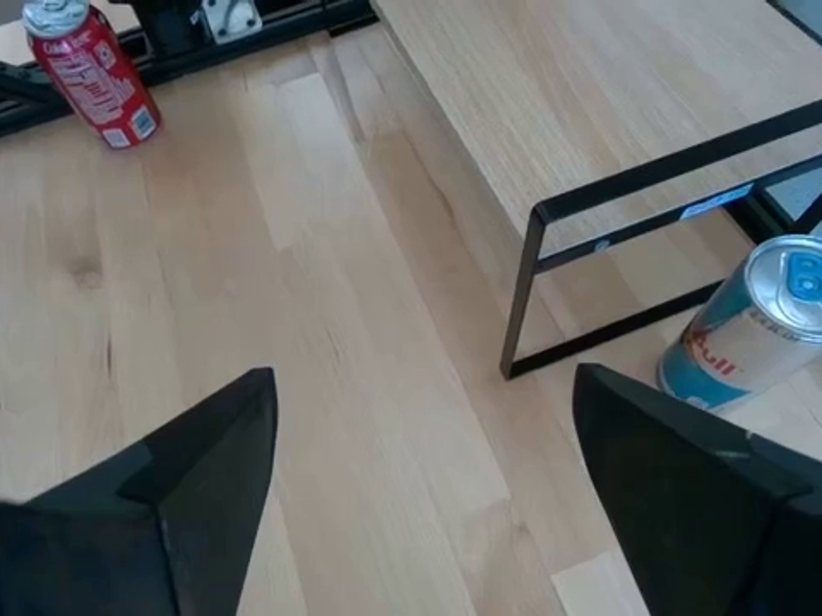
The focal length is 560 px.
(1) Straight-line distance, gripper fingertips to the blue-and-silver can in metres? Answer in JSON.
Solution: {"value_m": 0.217}
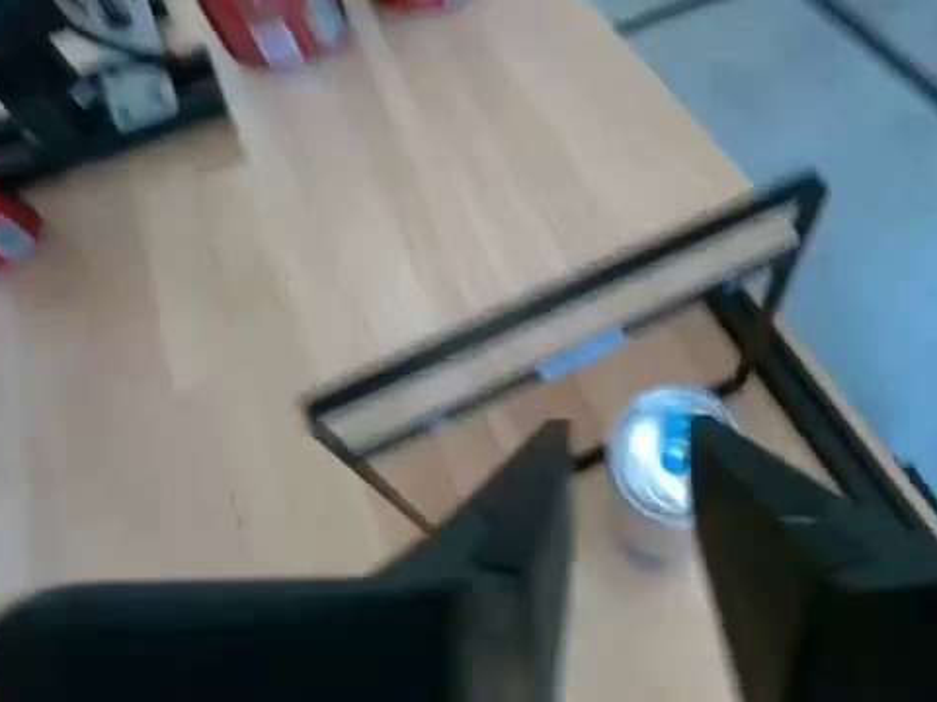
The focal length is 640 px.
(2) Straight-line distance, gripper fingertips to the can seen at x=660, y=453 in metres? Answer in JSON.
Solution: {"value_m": 0.132}
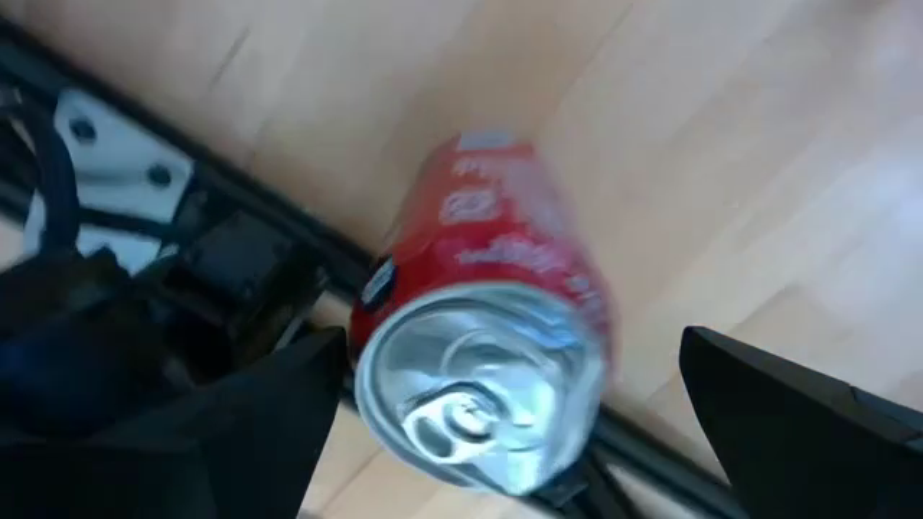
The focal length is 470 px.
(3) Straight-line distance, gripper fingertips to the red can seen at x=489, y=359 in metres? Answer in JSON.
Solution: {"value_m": 0.020}
